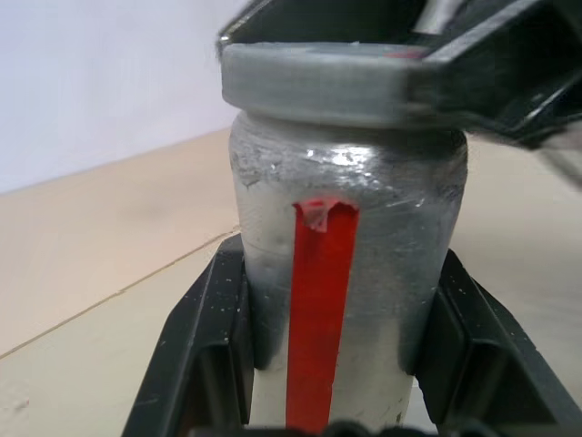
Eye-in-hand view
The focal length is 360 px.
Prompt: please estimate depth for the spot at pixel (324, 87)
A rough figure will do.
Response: Around 52 mm.

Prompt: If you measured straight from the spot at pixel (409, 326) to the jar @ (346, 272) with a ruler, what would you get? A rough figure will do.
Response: Around 20 mm.

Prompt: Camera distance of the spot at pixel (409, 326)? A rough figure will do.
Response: Around 67 mm.

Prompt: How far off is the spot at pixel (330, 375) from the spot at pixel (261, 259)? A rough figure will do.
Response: Around 27 mm.

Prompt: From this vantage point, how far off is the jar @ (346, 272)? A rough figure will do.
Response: Around 59 mm.

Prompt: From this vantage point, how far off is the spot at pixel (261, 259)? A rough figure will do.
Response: Around 65 mm.

